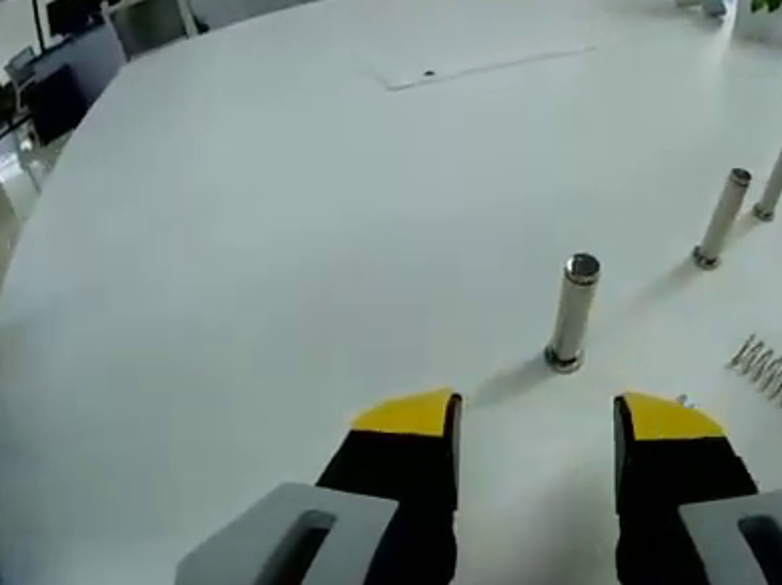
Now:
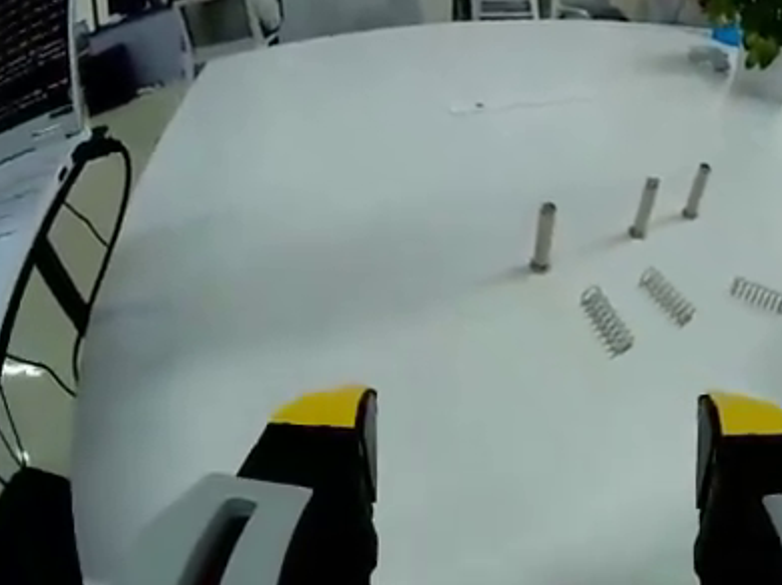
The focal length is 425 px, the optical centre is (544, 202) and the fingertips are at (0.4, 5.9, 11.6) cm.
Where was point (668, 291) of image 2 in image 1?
[780, 372]
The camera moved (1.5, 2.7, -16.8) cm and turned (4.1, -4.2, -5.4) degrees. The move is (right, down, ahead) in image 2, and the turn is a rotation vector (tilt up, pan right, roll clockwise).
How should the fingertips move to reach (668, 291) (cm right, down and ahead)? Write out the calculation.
Match in image 1: (780, 372)
Lens distortion: too large to triangulate
Estimated depth ~ 32.2 cm
Right of the camera ~ 9.9 cm
Down from the camera ~ 7.1 cm
Offset = (right, down, depth) - fingertips = (9.9, 7.1, 32.2) - (0.4, 5.9, 11.6) = (9.5, 1.2, 20.6) cm
Is that point where the fingertips would close? no
